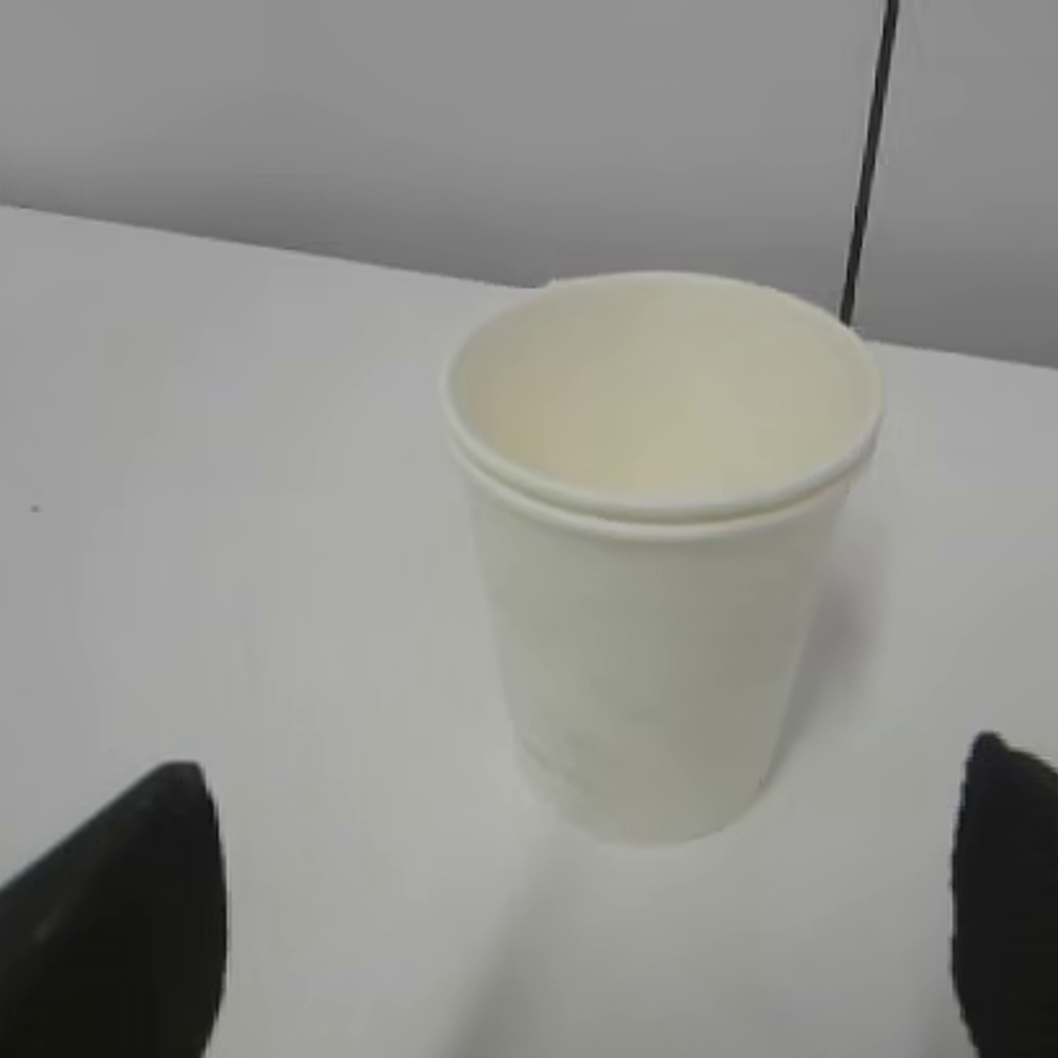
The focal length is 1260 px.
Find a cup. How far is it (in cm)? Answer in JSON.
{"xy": [662, 436], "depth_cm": 24.6}
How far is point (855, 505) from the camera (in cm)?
32.9
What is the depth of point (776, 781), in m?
0.25
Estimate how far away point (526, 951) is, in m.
0.22
